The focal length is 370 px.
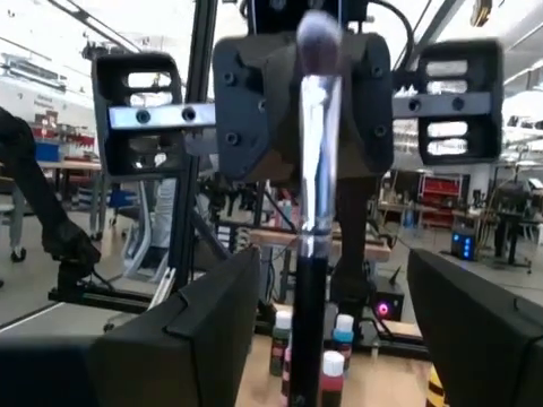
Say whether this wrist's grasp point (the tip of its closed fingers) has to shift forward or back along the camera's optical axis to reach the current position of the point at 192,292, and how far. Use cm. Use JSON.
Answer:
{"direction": "back", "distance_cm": 3.2}

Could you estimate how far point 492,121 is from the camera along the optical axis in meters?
0.167

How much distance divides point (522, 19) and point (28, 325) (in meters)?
4.909

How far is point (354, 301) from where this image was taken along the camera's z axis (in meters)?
0.708

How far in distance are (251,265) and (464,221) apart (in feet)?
20.390

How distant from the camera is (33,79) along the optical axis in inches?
188.56

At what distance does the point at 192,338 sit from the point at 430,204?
6.011 meters

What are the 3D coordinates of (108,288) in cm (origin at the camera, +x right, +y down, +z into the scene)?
(-36.2, 19.0, 85.3)

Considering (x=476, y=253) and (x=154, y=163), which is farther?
(x=476, y=253)

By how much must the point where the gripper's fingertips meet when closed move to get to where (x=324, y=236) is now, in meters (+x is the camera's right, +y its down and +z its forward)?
(-0.006, -0.009, -0.007)

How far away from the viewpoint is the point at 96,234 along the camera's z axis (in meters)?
4.729

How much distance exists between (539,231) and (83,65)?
6.825m

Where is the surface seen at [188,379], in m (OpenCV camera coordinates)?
(-0.013, 0.027, 0.057)

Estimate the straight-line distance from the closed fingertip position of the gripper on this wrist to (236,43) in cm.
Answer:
10.8

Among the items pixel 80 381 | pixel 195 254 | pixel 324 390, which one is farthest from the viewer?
pixel 195 254

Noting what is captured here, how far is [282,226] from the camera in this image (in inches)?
88.62

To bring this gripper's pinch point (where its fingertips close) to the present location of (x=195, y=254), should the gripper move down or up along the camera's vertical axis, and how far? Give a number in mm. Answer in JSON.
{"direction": "down", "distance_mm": 91}

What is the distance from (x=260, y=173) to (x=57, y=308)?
10.600ft

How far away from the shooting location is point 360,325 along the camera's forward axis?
72.7 cm

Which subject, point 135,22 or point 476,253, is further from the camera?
point 476,253

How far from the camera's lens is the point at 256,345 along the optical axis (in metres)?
0.695

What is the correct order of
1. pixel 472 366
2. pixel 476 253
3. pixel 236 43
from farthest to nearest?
pixel 476 253, pixel 236 43, pixel 472 366

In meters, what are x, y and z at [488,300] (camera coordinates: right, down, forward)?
(0.043, 0.019, 0.069)

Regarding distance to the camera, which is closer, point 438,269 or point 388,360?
point 438,269

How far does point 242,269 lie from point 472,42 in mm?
158

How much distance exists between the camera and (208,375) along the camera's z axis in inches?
2.60

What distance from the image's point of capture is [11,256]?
360.8 cm
